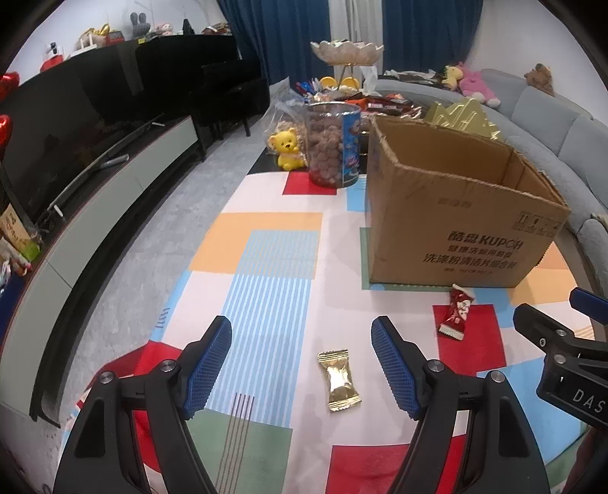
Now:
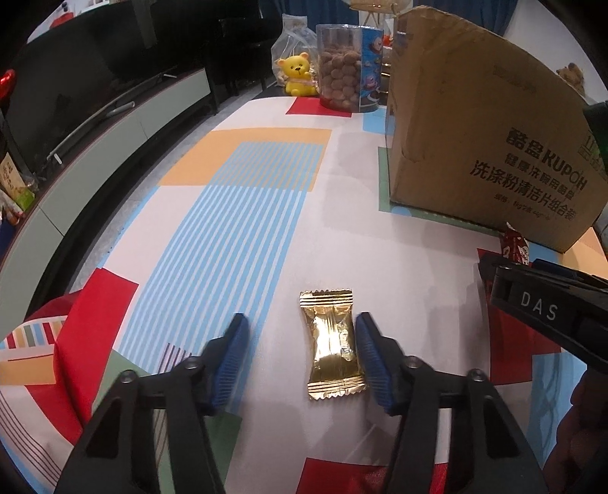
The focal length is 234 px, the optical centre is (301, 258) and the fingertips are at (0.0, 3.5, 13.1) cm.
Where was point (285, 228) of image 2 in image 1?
[301, 310]
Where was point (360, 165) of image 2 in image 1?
[347, 249]
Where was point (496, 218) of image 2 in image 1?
[448, 280]
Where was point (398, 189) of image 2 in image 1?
[374, 275]
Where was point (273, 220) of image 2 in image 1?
[291, 305]
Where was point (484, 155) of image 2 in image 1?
[432, 250]
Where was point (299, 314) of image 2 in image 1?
[318, 366]
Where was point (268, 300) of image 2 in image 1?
[298, 359]
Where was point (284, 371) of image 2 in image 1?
[313, 399]
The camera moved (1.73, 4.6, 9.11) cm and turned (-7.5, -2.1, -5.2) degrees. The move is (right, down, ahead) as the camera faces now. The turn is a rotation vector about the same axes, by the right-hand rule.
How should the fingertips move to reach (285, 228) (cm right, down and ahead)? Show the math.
In image 1: (301, 310)
Lens distortion: small
Without the rotation = (301, 310) rotated by (7.5, 2.1, 5.2) degrees = (306, 279)
Parallax in y = 279 − 228 = 51 px
Pixels from centre = 279 − 258 = 21 px
Depth = (focal length × move down − pixels from centre × move ahead) / parallax = (234 × 4.6 − 21 × 9.11) / 51 = (1076.4 − 191.31) / 51 = 885.09 / 51 = 17.4 cm
Right of the camera = (x − centre x) × depth / focal length = (285 − 301) × 17.4 / 234 = -1.2 cm
Down from the camera = (y − centre y) × depth / focal length = (228 − 258) × 17.4 / 234 = -2.2 cm
Offset = (right, down, depth) − fingertips = (-1.2, -2.2, 17.4) − (0.0, 3.5, 13.1) = (-1.2, -5.7, 4.3) cm
Between the fingers? no
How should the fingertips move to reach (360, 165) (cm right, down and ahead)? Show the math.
In image 1: (347, 249)
Lens distortion: too large to triangulate
Depth by eye ≈ 21.2 cm
Right of the camera ≈ 5.8 cm
Down from the camera ≈ -9.2 cm
Offset = (right, down, depth) − fingertips = (5.8, -9.2, 21.2) − (0.0, 3.5, 13.1) = (5.8, -12.7, 8.1) cm
Between the fingers? no
